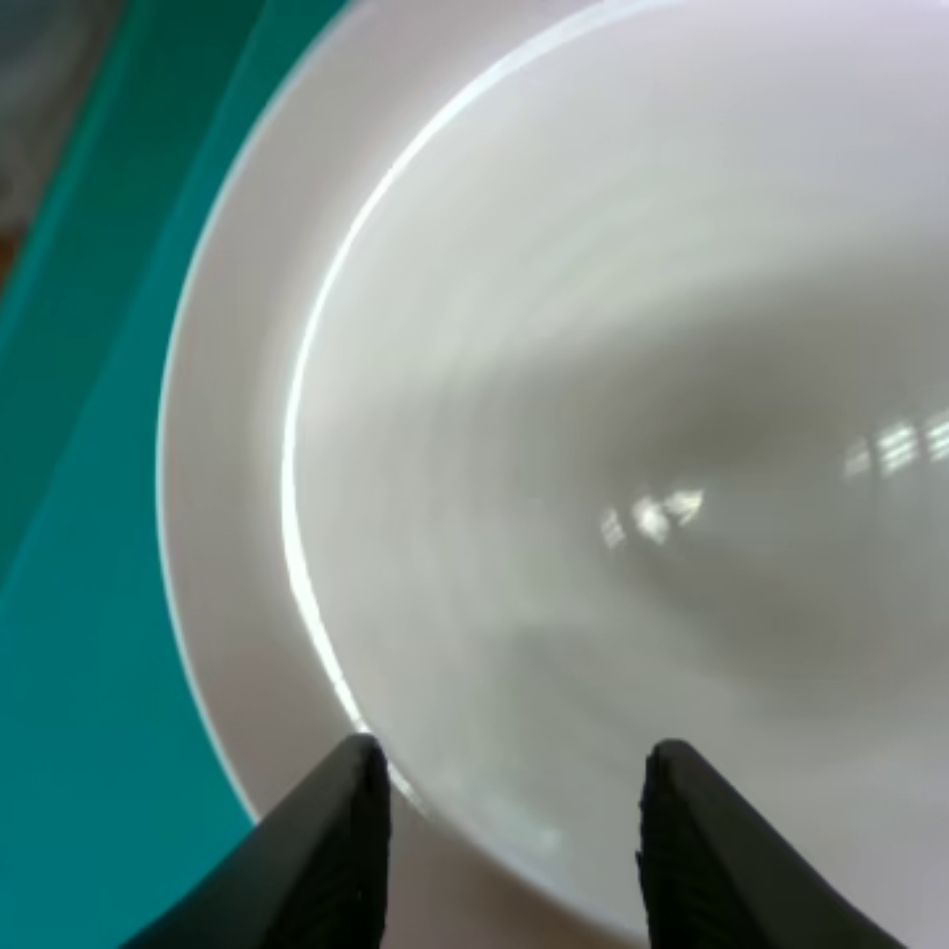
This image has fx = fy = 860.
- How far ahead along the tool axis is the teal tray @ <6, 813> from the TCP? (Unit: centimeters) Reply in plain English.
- In the pointing direction, the distance still to close between the jaws and the teal tray @ <6, 813> is 5.8cm.
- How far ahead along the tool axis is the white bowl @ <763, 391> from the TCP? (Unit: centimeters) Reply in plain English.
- In the pointing direction, the distance still to close between the jaws and the white bowl @ <763, 391> is 5.0cm.
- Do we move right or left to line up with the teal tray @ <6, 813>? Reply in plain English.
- To reach the teal tray @ <6, 813>, the hand has to go left.
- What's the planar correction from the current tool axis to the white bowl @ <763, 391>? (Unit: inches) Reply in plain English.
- Aligning the claw with the white bowl @ <763, 391> in the tool frame takes 1.5in right and 1.1in up.
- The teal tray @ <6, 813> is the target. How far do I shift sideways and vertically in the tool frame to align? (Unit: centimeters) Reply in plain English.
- Aligning the claw with the teal tray @ <6, 813> in gripper coordinates takes 10.5cm left and 6.7cm down.
